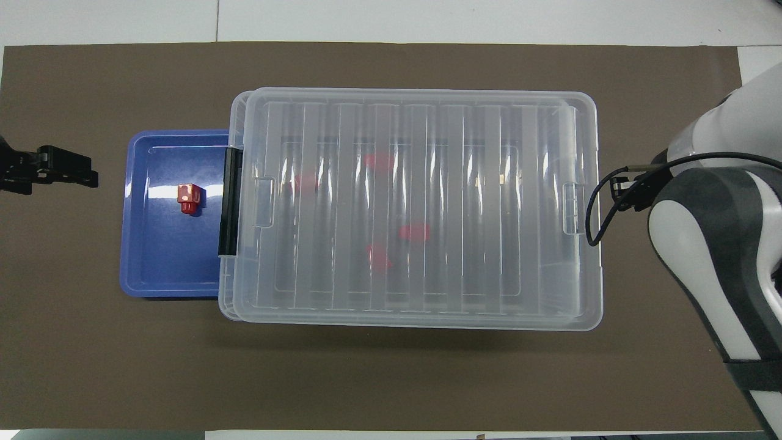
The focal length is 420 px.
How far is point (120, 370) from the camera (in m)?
0.815
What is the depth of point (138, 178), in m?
0.848
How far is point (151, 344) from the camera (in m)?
0.822
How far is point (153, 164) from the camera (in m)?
0.869
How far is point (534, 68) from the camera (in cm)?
89.1
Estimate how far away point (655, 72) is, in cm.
88.9
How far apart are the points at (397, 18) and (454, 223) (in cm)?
51.2
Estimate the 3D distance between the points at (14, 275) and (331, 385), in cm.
67.8
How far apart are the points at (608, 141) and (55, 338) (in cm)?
119.7
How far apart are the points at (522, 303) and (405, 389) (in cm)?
31.2
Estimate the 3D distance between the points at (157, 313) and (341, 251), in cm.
43.8
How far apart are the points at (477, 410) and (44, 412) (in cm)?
84.2
